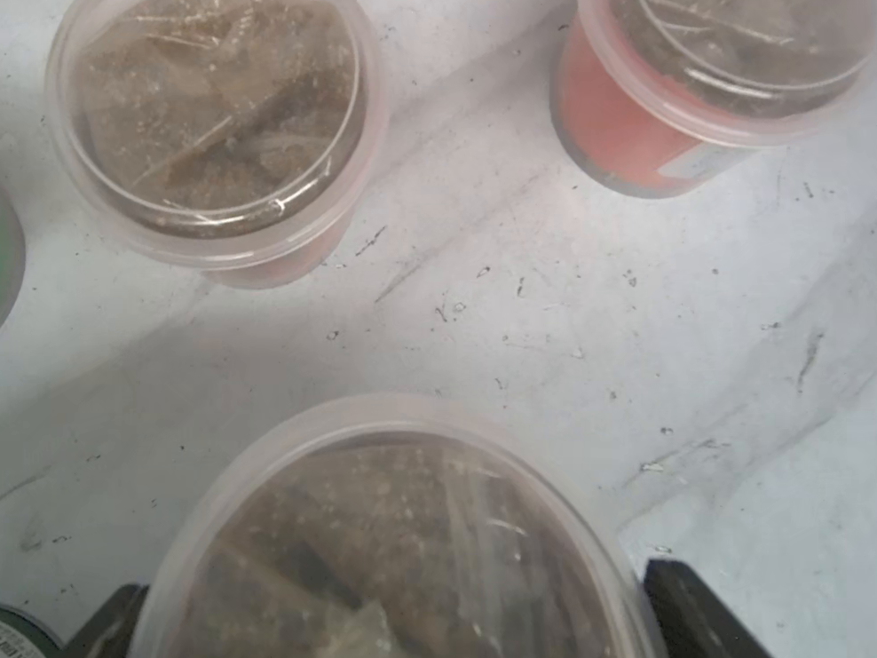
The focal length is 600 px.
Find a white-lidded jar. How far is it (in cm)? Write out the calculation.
Position in the image: (214, 69)
Opposite edges: (54, 41), (377, 155)
Span in pixels = √((377 - 54)² + (155 - 41)²) = 343 px
True span ≈ 7.6 cm
Distance = focal length × true span / span in pixels = 600 × 7.6 / 343 = 13.3 cm
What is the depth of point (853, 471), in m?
0.175
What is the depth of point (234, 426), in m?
0.172
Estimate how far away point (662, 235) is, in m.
0.191
